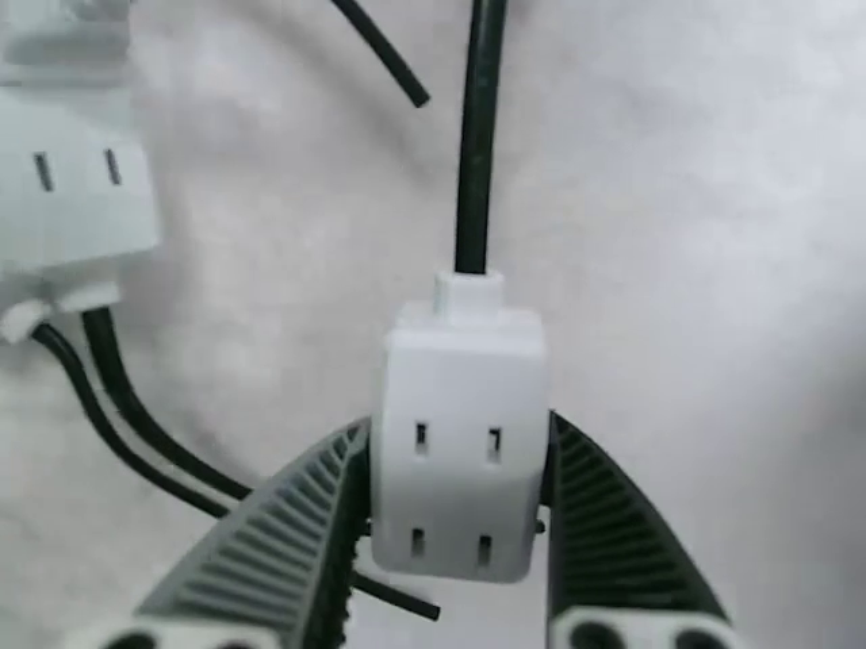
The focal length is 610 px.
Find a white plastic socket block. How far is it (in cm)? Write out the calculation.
Position in the image: (460, 373)
Edge pixels: (443, 577), (476, 276)
Span in pixels = sqrt((476 - 443)**2 + (577 - 276)**2) = 303 px
Physical span ~ 5.6 cm
Depth = focal length * physical span / span in pixels = 610 * 5.6 / 303 = 11.3 cm
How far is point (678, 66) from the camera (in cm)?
11.6
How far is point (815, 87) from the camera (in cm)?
11.8
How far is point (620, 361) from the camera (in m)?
0.141
